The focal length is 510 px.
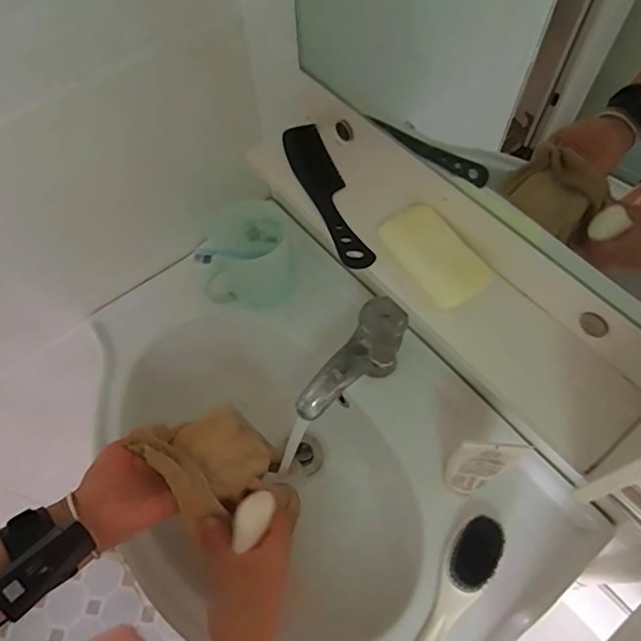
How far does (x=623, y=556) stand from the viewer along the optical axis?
0.55 metres

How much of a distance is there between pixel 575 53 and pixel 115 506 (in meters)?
1.78

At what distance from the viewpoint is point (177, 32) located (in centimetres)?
49.7

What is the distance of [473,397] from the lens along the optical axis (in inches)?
22.43

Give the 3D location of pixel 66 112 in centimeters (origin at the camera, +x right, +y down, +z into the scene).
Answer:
(-24.7, -20.2, 49.2)

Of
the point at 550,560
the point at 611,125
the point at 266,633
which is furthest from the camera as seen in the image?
the point at 611,125

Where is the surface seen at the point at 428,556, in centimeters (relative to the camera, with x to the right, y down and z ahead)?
(11.0, 24.2, 51.7)

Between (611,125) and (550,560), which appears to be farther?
(611,125)

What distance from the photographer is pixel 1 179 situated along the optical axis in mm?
503

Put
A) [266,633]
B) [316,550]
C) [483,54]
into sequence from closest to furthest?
[266,633] < [316,550] < [483,54]

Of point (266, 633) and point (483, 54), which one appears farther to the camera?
point (483, 54)

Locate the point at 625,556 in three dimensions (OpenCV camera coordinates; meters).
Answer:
(0.331, 0.256, 0.547)

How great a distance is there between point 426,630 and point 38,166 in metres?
0.60

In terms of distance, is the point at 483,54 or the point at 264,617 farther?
the point at 483,54

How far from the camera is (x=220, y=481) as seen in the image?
48.0cm

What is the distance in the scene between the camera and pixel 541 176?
66.0cm

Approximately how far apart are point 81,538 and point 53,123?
1.251 ft

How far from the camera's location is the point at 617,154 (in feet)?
2.10

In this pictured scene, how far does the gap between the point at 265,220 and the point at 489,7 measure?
43.2cm

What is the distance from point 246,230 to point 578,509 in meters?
0.51

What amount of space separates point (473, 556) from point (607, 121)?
0.56 metres

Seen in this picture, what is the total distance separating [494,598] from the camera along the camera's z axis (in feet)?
1.65

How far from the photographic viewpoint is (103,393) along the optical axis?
2.078ft
